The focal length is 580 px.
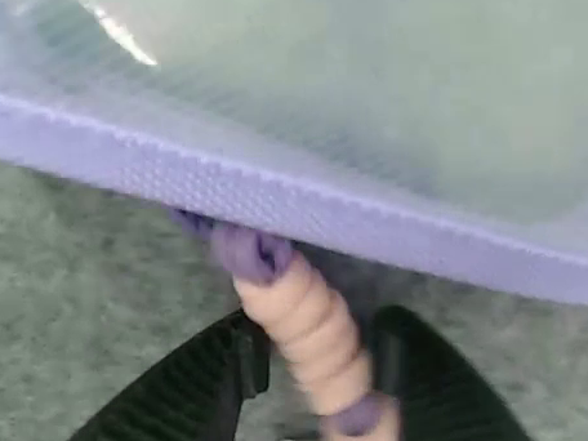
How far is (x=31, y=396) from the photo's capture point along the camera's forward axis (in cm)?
13.6

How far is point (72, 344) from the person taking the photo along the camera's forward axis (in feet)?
0.427

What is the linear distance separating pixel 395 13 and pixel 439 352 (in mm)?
61

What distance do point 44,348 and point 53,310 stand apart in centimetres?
1.1

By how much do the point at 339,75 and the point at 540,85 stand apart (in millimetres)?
36

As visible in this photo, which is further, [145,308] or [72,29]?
[145,308]

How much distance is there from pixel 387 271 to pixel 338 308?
0.052ft

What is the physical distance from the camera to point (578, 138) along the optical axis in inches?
4.20

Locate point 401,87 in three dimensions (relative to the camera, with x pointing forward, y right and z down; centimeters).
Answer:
(10.5, 1.9, -2.4)

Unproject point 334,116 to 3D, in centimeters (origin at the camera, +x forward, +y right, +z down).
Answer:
(10.8, 0.8, -1.9)

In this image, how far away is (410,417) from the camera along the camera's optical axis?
91 millimetres

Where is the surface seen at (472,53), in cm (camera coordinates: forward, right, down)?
(10.2, 3.1, -2.9)

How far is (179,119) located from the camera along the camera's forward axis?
10.9cm

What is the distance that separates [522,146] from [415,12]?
3.2cm

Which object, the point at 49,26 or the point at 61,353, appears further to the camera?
the point at 61,353

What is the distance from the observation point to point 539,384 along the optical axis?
0.420 ft

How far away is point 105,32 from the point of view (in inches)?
4.10

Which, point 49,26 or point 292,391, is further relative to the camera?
point 292,391

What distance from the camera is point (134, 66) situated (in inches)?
4.18

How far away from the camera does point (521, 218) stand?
11.3cm

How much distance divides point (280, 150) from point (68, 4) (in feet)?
0.144
